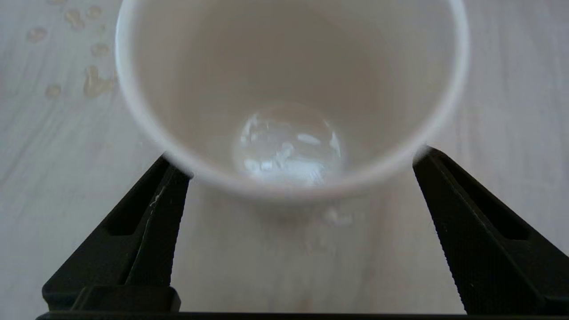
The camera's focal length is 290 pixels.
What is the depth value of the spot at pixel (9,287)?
Estimated at 5.2 inches.
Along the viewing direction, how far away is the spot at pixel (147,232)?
Looks like 2.9 inches.
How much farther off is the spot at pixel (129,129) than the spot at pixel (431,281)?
Around 0.9 inches deeper.
